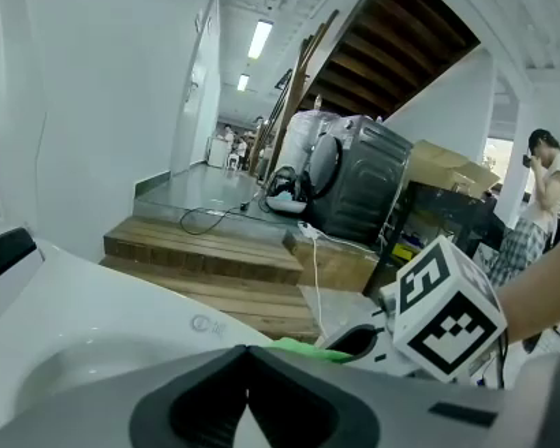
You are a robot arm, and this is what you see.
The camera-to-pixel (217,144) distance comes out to 3.97 m.
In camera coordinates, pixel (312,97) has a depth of 2.68 m.
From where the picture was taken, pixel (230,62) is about 3.40 m away.
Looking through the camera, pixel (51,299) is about 0.15 m away.
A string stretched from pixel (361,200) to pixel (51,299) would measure 1.61 m.
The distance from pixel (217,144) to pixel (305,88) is 2.12 m.
